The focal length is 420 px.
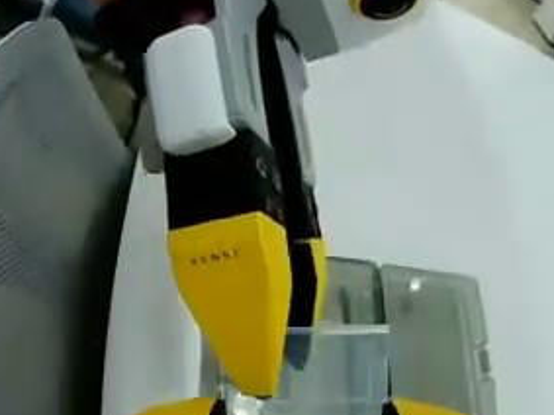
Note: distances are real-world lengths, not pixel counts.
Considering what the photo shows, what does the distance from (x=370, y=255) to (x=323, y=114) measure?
0.166m

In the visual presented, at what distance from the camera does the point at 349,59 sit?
1.668ft

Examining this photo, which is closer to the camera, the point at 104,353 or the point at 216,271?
the point at 216,271

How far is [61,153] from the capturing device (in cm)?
25.7

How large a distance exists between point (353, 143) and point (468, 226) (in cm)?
15.8

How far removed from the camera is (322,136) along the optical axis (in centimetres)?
42.2

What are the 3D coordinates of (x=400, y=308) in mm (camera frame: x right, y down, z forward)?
(98, 81, 314)

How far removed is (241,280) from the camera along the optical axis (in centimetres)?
10.7

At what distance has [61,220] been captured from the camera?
26.1cm

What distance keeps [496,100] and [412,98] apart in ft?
0.655

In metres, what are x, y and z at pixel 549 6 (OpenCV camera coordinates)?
(2.433, -1.866, 2.852)

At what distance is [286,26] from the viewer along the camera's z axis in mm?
150

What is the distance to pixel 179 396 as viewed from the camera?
0.260 meters

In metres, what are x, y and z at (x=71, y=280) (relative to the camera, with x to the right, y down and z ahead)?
(-0.148, 0.051, 0.269)

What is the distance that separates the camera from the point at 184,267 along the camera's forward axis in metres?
0.106

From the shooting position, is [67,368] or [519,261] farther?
[519,261]

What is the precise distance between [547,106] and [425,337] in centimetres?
61.4

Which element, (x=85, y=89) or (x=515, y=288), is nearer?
(x=85, y=89)

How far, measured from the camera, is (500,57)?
687mm

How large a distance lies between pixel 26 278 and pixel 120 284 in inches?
2.99

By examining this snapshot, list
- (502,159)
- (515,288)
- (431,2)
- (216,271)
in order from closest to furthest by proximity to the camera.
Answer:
(216,271), (515,288), (502,159), (431,2)

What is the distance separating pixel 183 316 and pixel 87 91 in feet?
0.585

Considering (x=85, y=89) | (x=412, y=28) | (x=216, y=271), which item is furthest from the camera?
(x=412, y=28)
